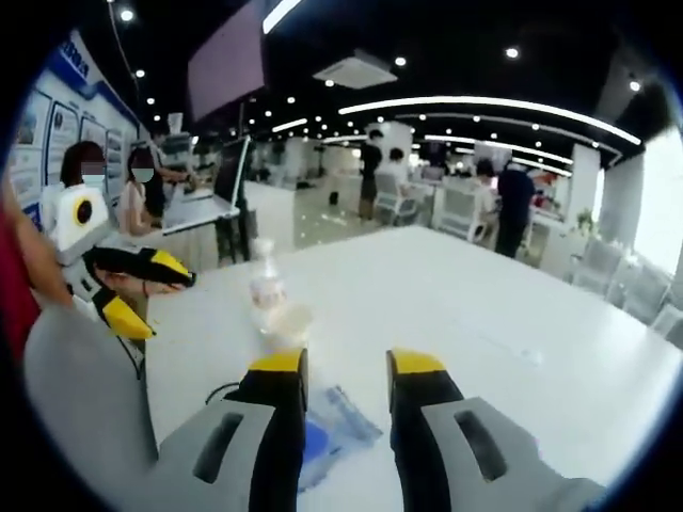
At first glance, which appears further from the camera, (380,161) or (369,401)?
(380,161)

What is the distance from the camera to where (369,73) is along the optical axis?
2.529 meters

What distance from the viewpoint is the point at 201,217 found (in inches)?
23.96

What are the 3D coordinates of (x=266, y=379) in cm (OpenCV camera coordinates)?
(-3.1, 5.0, 7.5)

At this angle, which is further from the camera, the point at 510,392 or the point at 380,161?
the point at 380,161

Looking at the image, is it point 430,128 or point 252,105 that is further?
point 430,128

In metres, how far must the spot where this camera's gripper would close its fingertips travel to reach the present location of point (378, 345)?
0.276

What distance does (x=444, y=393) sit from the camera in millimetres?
64

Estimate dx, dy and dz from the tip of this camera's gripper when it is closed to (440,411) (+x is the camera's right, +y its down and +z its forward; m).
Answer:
(0.019, -0.004, -0.073)

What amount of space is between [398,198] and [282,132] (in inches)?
131.66

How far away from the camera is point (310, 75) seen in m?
2.940

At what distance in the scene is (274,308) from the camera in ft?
1.083

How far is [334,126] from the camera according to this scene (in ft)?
15.580

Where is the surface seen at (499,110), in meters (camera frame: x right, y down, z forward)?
(3.356, -3.083, 3.354)

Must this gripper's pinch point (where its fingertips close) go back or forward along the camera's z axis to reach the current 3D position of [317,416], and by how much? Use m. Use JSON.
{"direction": "forward", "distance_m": 0.102}

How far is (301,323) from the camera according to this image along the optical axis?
0.311m

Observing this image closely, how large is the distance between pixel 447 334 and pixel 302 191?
510.4 centimetres

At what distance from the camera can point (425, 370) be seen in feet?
0.269

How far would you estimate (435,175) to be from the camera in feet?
10.986

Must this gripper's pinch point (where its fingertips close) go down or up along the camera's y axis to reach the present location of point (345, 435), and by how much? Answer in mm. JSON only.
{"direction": "down", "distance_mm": 167}

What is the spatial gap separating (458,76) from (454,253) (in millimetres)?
3492

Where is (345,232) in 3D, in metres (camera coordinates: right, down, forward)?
(-0.009, -0.308, 3.518)

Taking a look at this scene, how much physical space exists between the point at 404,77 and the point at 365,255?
383.1 cm

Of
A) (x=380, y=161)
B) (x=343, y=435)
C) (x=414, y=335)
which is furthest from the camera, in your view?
(x=380, y=161)

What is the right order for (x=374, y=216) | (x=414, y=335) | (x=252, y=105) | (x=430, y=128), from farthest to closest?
(x=430, y=128) > (x=252, y=105) > (x=374, y=216) > (x=414, y=335)

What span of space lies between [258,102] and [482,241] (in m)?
5.147

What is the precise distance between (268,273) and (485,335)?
43.8cm
